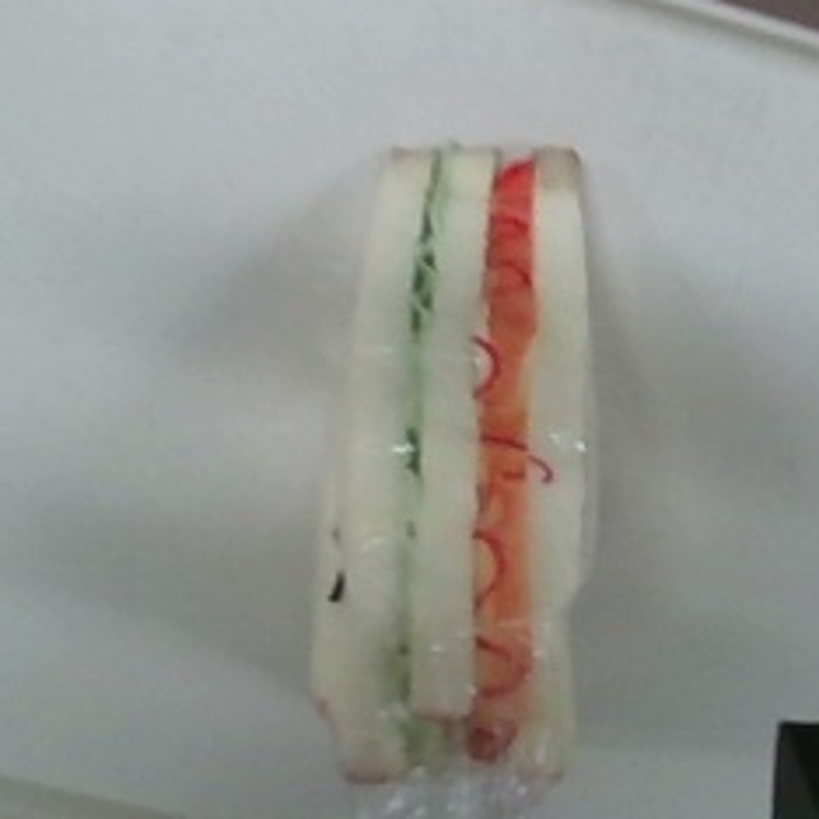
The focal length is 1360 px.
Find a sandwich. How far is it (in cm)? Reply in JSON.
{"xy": [460, 463], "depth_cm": 28.1}
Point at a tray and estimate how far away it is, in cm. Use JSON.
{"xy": [26, 327], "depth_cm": 33.7}
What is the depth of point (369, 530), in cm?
27.8
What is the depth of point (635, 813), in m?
0.373
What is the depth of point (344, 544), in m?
0.280
